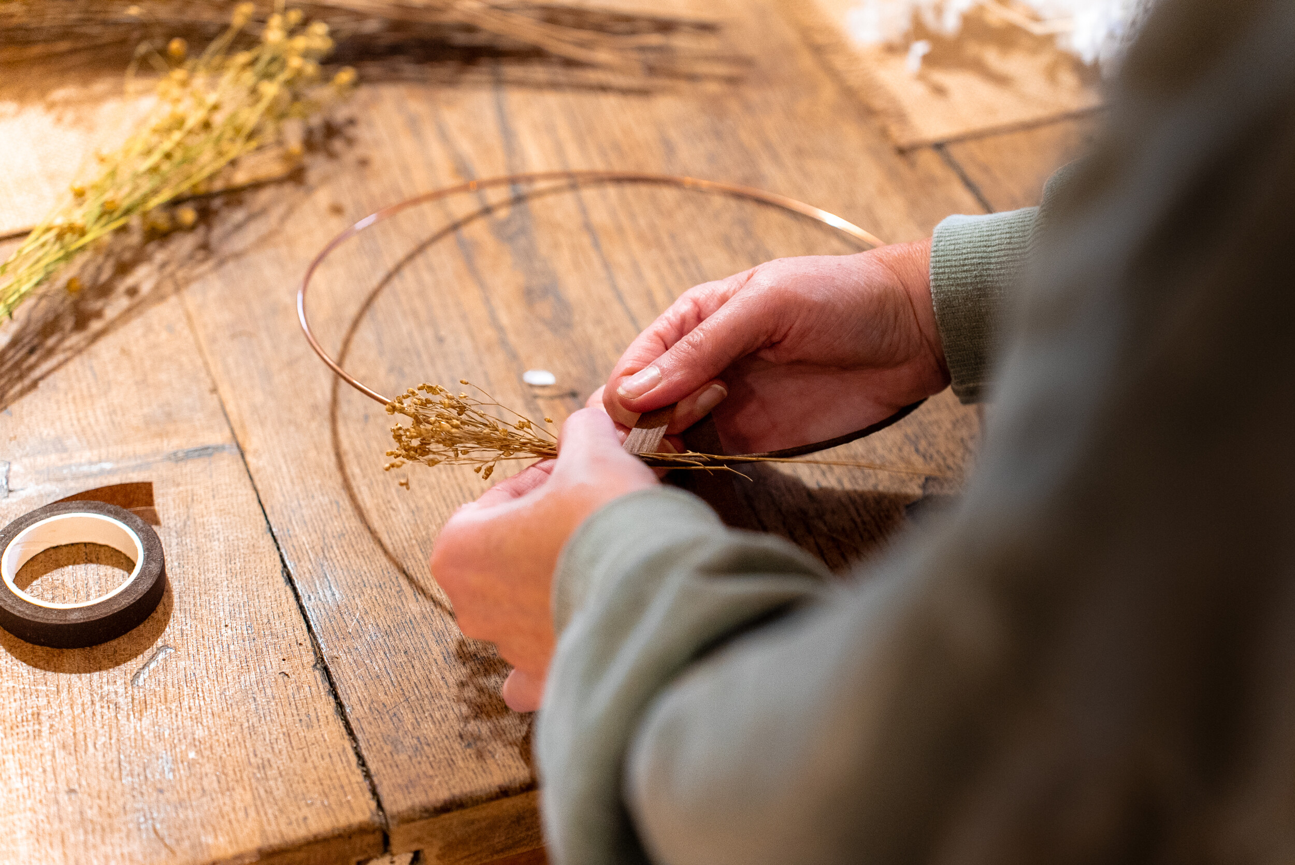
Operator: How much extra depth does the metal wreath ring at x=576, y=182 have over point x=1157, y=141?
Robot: About 14.5 inches
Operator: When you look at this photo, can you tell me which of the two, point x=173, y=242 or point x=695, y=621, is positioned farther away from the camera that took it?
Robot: Point x=173, y=242
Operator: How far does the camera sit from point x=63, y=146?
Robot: About 25.6 inches
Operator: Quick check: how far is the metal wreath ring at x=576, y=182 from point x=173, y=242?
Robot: About 7.3 inches
